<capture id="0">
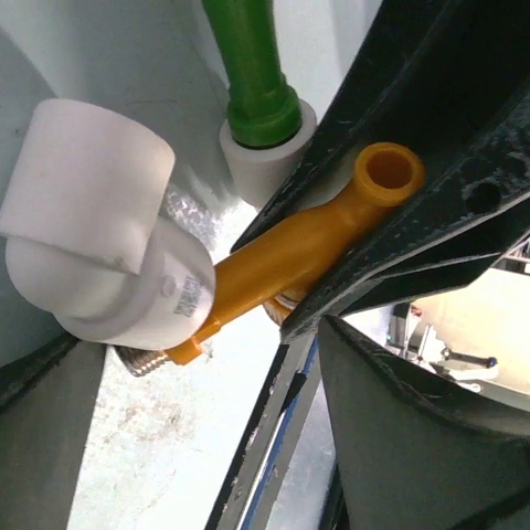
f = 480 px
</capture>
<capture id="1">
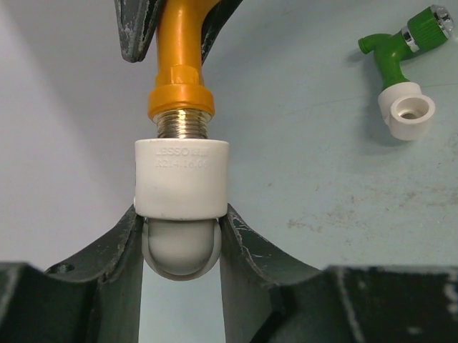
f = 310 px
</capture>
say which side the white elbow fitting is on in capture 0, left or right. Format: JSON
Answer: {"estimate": "left"}
